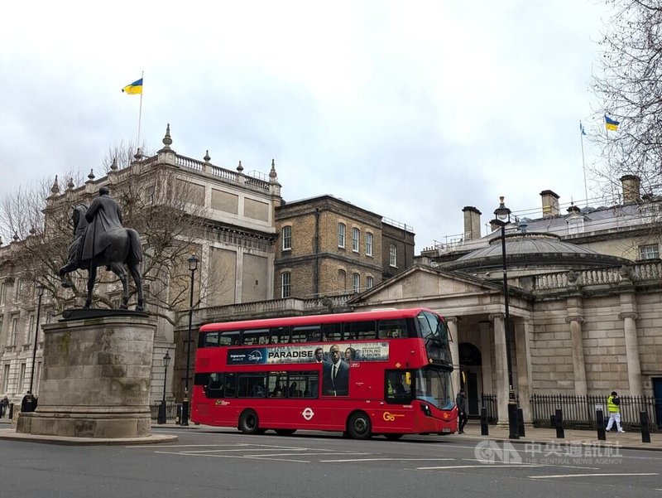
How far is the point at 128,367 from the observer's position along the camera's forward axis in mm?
14773

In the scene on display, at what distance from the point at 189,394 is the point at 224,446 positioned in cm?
3017

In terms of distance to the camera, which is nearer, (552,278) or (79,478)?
(79,478)

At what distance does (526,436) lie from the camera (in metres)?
23.0

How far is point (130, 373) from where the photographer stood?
14.8 meters

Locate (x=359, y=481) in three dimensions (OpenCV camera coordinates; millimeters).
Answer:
(378, 3077, 8586)

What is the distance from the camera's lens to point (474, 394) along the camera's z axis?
110ft

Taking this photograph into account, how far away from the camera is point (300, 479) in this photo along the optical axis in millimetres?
8688

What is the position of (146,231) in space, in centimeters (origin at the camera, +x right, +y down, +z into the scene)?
(-976, -92, 3441)

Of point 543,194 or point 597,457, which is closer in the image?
point 597,457

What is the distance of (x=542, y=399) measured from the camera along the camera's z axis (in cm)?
2956

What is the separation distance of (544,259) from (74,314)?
86.3 feet

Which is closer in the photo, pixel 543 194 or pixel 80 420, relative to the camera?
pixel 80 420

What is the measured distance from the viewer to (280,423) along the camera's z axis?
2234cm

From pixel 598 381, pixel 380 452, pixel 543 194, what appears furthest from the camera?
pixel 543 194

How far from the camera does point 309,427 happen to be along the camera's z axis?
848 inches

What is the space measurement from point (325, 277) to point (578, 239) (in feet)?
58.2

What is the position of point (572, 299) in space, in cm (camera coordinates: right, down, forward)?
(1094, 229, 2942)

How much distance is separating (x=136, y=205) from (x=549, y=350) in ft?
72.8

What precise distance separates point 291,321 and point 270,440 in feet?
17.9

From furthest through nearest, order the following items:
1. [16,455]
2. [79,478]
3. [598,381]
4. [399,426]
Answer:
[598,381] > [399,426] > [16,455] > [79,478]

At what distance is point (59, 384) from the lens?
15.3m

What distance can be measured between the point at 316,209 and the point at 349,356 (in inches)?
1099
